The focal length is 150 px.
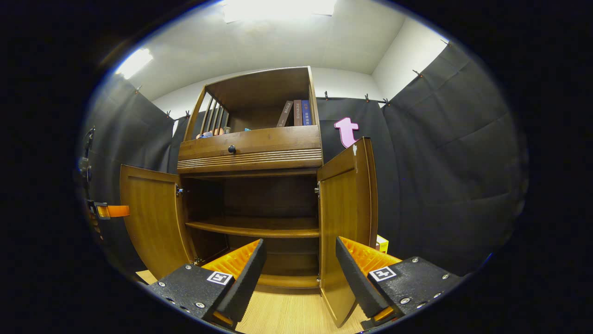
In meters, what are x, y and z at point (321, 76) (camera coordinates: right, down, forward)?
(0.396, -1.773, 1.976)

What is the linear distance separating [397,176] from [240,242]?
1.286 m

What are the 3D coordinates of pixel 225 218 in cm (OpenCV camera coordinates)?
(-38.0, 28.9, 67.6)

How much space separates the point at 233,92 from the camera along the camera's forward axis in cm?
78.3

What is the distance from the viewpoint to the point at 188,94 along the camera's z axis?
5.978 feet

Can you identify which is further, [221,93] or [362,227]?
[221,93]

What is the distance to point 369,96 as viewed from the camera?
3.989 feet

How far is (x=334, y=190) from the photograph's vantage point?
30.9 cm

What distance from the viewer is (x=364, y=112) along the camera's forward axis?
1.157 m

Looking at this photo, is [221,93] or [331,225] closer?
[331,225]

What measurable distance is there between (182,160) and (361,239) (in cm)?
65.9

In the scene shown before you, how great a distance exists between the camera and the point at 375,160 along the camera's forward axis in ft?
3.445

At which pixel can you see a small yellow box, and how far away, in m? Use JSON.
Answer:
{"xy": [382, 242], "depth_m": 0.468}

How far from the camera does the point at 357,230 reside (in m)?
0.184

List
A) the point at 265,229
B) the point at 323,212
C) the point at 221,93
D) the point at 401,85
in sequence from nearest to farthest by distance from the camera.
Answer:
the point at 323,212
the point at 265,229
the point at 221,93
the point at 401,85

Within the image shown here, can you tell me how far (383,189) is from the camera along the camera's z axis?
99.5 centimetres

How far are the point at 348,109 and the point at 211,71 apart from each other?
2.542 metres

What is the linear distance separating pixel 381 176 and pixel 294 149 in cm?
86.3
